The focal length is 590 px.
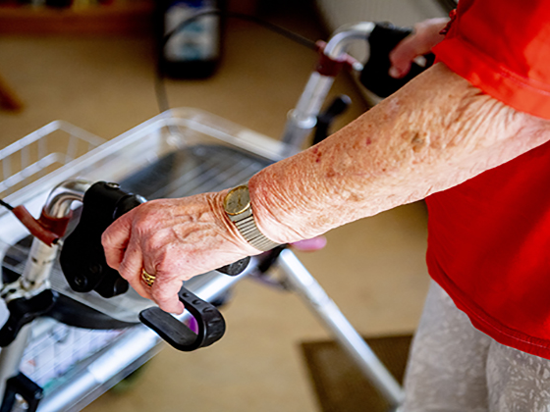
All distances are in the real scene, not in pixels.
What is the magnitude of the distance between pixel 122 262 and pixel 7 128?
1889 mm

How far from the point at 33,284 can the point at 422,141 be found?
48 centimetres

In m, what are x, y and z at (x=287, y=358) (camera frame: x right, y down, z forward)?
(0.03, 0.40, 1.54)

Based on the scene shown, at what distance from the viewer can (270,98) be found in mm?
2502

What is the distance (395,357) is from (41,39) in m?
2.18

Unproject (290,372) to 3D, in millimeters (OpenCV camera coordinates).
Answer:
(39, 423, 1510)

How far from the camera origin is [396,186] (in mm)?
456

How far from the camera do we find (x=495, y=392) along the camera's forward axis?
2.42 ft

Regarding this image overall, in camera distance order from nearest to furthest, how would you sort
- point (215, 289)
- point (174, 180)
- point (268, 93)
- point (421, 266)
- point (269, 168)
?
point (269, 168) → point (215, 289) → point (174, 180) → point (421, 266) → point (268, 93)

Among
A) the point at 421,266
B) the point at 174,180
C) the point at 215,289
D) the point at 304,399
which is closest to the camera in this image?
the point at 215,289

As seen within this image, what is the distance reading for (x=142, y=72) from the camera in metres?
2.61

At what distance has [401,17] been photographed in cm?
208

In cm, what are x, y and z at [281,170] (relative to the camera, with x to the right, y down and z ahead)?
(1, -3, 49)

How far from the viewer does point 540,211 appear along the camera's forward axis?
0.54m

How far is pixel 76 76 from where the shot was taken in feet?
8.35

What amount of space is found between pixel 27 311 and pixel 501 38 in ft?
1.84

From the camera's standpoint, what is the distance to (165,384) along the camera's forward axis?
145cm

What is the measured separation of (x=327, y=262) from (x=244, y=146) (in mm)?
807

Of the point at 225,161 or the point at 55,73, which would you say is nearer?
the point at 225,161

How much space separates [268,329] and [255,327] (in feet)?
0.11

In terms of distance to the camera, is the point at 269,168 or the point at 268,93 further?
the point at 268,93

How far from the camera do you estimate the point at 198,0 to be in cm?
247

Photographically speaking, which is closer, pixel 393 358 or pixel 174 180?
pixel 174 180
